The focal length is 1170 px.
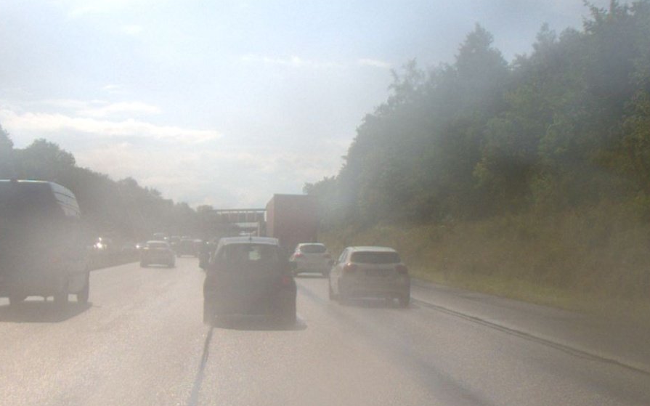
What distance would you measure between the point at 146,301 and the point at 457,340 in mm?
11768

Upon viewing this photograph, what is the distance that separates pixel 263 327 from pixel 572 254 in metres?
24.6

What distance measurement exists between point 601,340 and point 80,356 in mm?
8687

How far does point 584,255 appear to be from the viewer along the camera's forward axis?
42077 mm

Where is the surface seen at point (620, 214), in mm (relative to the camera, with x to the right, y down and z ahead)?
(10972, 428, 44317)

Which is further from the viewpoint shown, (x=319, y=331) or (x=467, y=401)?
(x=319, y=331)

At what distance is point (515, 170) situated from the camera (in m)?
71.0

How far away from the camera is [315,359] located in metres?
15.1

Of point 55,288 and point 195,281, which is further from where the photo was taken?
point 55,288

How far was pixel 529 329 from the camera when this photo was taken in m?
21.0

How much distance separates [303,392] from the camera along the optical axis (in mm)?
11907

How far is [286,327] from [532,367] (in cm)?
669

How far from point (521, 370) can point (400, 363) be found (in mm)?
1472

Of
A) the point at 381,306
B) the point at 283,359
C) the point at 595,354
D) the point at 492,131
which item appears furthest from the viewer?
the point at 492,131

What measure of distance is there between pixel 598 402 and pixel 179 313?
14205mm

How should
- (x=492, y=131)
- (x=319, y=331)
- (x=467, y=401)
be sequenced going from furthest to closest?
(x=492, y=131), (x=319, y=331), (x=467, y=401)

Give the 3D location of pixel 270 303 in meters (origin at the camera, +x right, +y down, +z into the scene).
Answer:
(-0.97, 1.71, 20.88)

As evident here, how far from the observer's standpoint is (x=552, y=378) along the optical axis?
13314 millimetres

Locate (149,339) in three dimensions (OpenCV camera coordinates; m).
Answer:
(-2.66, 1.97, 17.60)

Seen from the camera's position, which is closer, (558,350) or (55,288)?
(558,350)

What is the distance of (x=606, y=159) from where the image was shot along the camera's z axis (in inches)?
2134

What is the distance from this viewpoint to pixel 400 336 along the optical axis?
1907cm

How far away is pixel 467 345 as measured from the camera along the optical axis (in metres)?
17.7
